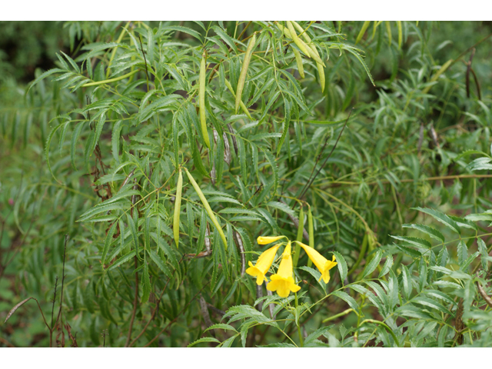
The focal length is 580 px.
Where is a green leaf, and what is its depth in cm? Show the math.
Location: (440, 218)
Edge pixels: (412, 207), (460, 230)
Span in the image = sqrt((460 - 412)^2 + (230 - 207)^2) = 53 px
Actual span: about 6.5 cm
Distance from the camera = focal length * actual span / span in the image = 580 * 6.5 / 53 = 71.1 cm
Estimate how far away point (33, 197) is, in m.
1.161
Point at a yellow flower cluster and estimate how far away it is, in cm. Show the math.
Location: (285, 266)
Edge pixels: (246, 269), (336, 264)
Span in the image = sqrt((336 - 246)^2 + (269 - 264)^2) = 90 px
Actual span: about 10.4 cm
Distance from the camera = focal length * actual span / span in the image = 580 * 10.4 / 90 = 67.0 cm
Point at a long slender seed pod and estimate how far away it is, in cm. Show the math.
Location: (203, 100)
Edge pixels: (201, 55), (208, 147)
Span in the image = sqrt((208 - 201)^2 + (147 - 55)^2) = 92 px
Actual span: about 11.0 cm
Distance from the camera = focal length * actual span / span in the image = 580 * 11.0 / 92 = 69.3 cm
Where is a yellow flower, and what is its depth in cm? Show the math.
Location: (284, 276)
Edge pixels: (280, 297), (289, 241)
Span in the image = sqrt((289 - 280)^2 + (297 - 241)^2) = 57 px
Actual span: about 6.5 cm
Distance from the camera = focal length * actual span / span in the image = 580 * 6.5 / 57 = 66.1 cm
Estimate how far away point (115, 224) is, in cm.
72.5
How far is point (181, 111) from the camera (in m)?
0.695
